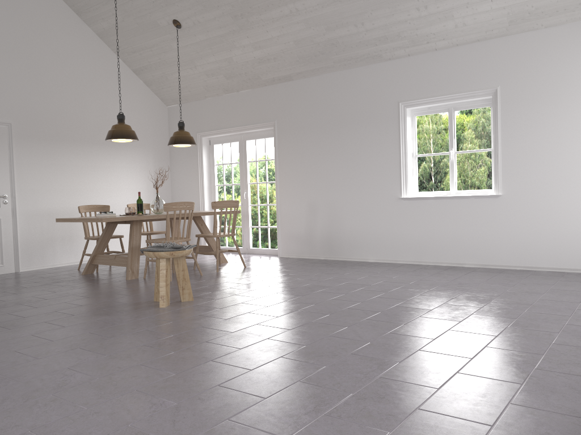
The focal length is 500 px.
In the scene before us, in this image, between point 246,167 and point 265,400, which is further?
point 246,167

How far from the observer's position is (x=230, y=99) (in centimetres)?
820

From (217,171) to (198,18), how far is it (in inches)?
105

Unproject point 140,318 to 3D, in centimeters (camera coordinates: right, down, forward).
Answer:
(-117, 79, 394)

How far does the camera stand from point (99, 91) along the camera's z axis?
8.02 meters

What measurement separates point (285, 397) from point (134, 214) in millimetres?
4624

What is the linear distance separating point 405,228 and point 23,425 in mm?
5184

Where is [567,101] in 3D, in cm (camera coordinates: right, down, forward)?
(294, -123, 534)

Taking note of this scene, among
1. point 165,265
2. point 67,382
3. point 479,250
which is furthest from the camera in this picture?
point 479,250

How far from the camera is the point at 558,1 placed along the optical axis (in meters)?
5.12

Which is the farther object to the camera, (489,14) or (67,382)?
(489,14)

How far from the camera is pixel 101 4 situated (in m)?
7.35

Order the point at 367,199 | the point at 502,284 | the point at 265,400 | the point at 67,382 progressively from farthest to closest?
the point at 367,199 → the point at 502,284 → the point at 67,382 → the point at 265,400

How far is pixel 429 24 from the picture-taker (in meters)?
5.85

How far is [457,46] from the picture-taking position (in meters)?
5.98

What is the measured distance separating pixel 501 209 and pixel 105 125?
19.8 feet

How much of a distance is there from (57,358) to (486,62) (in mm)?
5307

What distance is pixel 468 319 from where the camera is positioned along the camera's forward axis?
355cm

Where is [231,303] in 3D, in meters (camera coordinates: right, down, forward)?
(-0.51, 0.75, 4.36)

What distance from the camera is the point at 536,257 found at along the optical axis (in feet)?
18.4

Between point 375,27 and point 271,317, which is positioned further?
point 375,27

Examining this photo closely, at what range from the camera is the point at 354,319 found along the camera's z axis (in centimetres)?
366

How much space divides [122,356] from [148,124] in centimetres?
650
